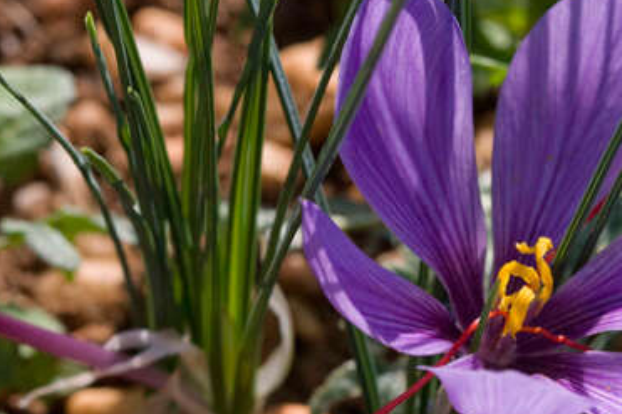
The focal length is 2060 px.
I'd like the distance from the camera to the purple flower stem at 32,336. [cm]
~24.9 cm
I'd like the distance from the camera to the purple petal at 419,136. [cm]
~22.9 cm
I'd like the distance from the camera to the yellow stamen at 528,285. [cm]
~23.1 cm
